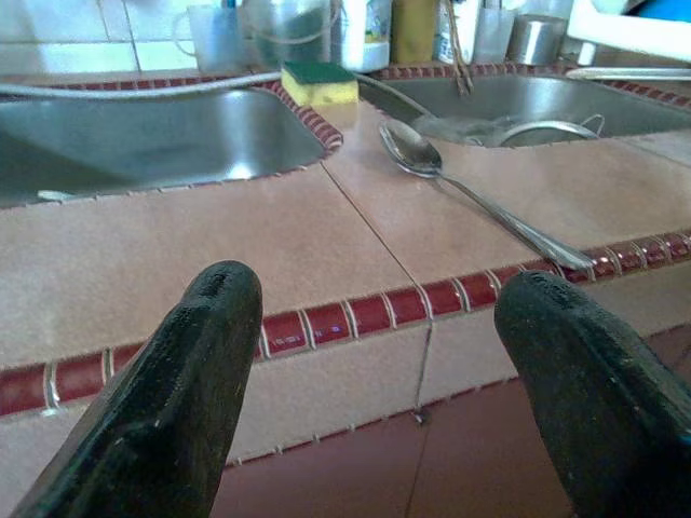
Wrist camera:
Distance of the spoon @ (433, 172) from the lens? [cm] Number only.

31.2

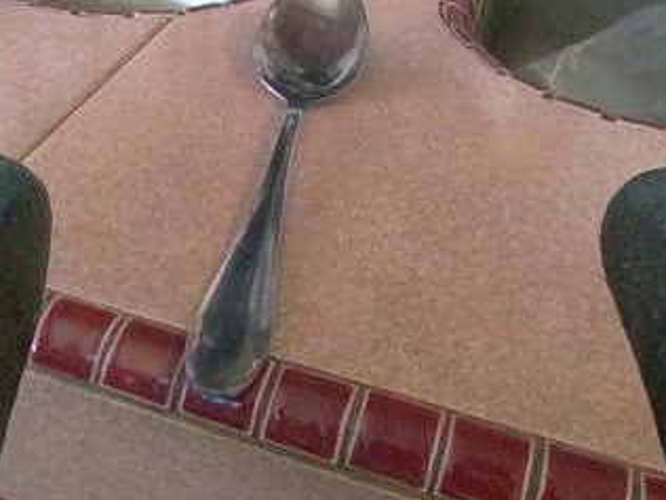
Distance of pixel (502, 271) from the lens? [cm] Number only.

22.4

